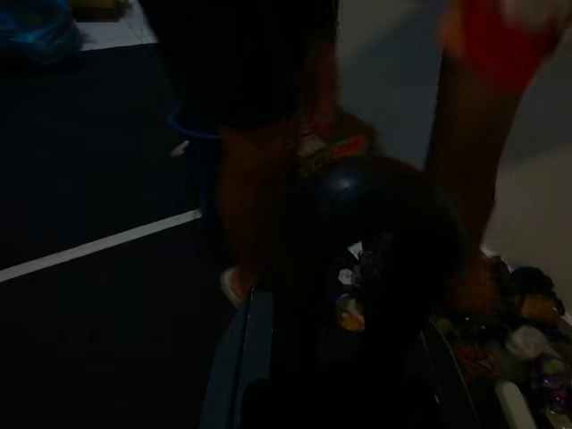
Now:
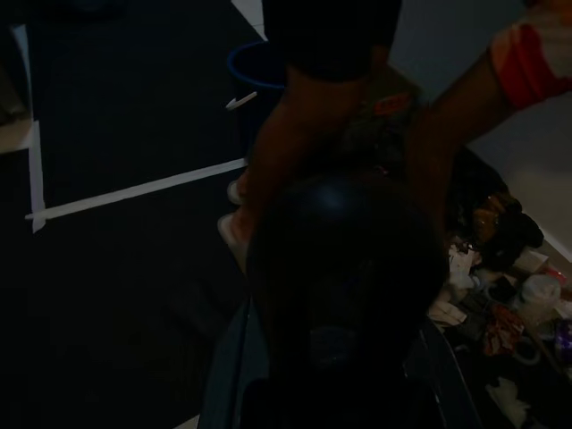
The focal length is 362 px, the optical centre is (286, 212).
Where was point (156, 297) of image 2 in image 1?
[108, 369]
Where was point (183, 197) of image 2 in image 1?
[139, 253]
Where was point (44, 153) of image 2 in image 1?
out of view
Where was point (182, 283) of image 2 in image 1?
[138, 351]
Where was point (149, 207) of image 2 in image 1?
[101, 267]
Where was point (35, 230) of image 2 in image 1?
out of view
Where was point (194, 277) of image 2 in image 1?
[151, 343]
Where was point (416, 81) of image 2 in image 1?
[372, 128]
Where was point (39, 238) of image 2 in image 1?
out of view
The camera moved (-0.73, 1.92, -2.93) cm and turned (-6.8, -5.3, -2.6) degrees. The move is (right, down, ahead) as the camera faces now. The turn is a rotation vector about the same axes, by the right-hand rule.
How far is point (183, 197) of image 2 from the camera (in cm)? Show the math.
Same point in image 1: (139, 253)
Lens distortion: small
Without the rotation = (139, 253) rotated by (6.8, 5.3, 2.6) degrees = (177, 204)
Shift in y = 204 - 197 = 7 px, too small to triangulate
Estimated depth: about 92.6 cm
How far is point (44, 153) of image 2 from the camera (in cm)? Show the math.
Same point in image 1: out of view, so can't triangulate
Estimated depth: about 97.7 cm
